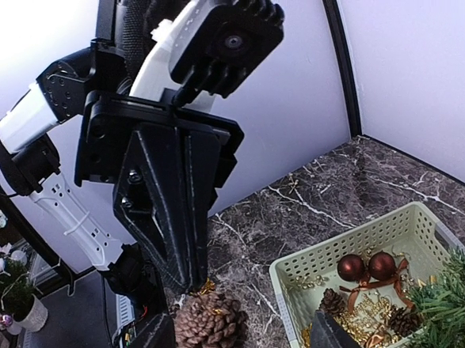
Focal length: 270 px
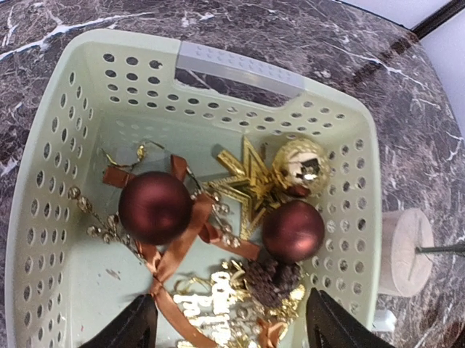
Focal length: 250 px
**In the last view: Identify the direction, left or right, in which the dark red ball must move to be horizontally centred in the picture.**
Right

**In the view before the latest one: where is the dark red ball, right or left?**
Right

